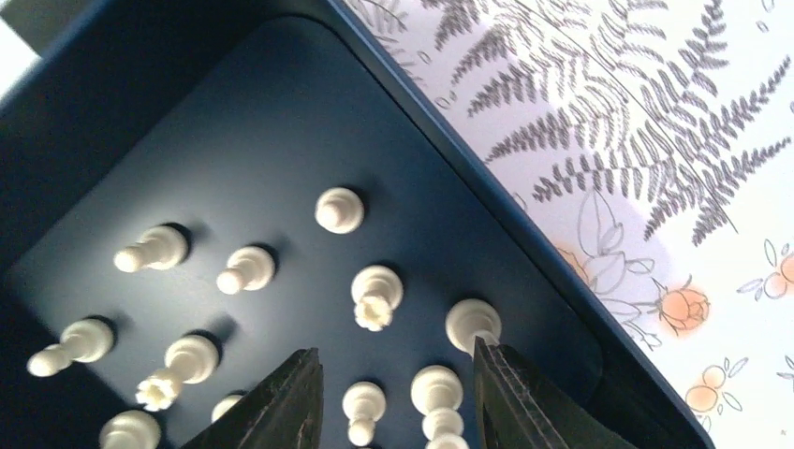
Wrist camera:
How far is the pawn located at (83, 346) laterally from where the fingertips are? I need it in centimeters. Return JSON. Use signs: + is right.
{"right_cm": -11.4}
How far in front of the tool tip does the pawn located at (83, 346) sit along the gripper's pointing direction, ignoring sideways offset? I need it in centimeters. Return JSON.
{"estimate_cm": 3.4}
